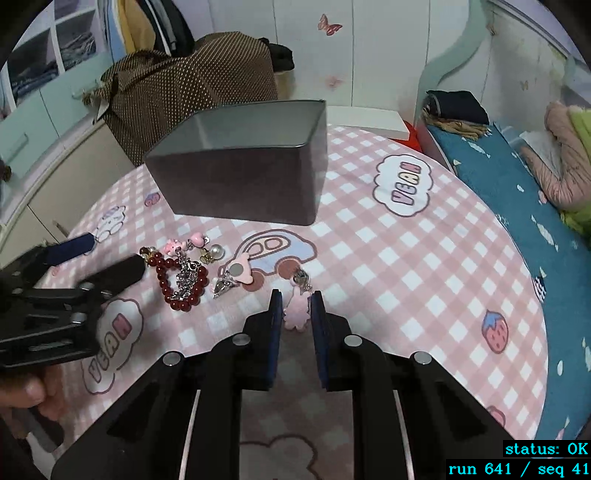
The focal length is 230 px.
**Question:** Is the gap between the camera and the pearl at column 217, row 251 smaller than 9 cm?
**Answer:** No.

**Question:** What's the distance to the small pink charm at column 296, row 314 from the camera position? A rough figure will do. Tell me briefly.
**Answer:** Somewhere near 13 cm.

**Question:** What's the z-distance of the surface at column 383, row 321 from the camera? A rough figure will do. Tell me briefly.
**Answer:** Approximately 12 cm.

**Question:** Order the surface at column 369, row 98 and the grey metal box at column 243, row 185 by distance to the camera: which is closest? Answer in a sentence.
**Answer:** The grey metal box at column 243, row 185 is closer.

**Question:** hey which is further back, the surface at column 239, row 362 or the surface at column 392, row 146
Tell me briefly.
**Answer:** The surface at column 392, row 146, by depth.

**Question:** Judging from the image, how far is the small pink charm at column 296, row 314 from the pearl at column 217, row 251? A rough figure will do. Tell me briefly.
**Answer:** Estimated: 7 cm.

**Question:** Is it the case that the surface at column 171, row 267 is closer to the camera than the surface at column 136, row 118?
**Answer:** Yes.

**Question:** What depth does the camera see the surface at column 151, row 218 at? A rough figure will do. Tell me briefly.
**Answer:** 20 cm.

